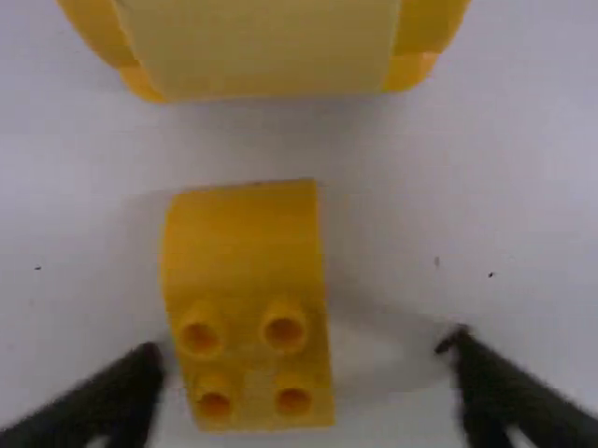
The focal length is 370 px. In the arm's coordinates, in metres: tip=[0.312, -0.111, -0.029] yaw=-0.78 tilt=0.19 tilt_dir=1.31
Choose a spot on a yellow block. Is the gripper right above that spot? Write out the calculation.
Yellow block: at (248, 302)
Where the gripper would land: (308, 359)
Offset right in the image: about -0.009 m
Offset up in the image: about 0.028 m
Image right, in the arm's axes = (cos(yaw), sin(yaw)) = (cos(-0.78), sin(-0.78)) = (0.711, -0.703)
Image up, in the arm's axes = (-sin(yaw), cos(yaw)) = (0.703, 0.711)
Move = offset right * image right + offset up * image up = -0.009 * (0.711, -0.703) + 0.028 * (0.703, 0.711) = (0.013, 0.026) m
New position = tip + move = (0.312, -0.111) + (0.013, 0.026) = (0.325, -0.085) m
Distance to move = sqrt(0.013^2 + 0.026^2) = 0.029 m
Lined up (within 0.02 m)? 0.029 >= 0.02, so no
